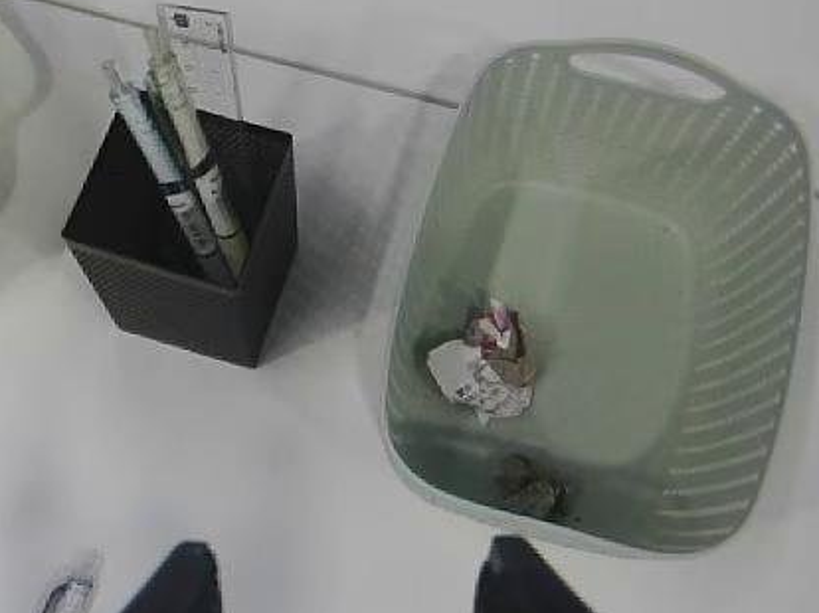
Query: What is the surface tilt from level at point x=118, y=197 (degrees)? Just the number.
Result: 86
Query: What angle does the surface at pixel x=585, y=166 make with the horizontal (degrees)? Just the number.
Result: 73
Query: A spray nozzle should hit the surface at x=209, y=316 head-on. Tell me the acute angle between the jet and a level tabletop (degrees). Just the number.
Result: 1
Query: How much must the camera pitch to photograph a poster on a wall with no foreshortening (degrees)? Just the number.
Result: 69
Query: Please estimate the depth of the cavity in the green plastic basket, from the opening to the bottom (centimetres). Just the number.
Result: 8.5
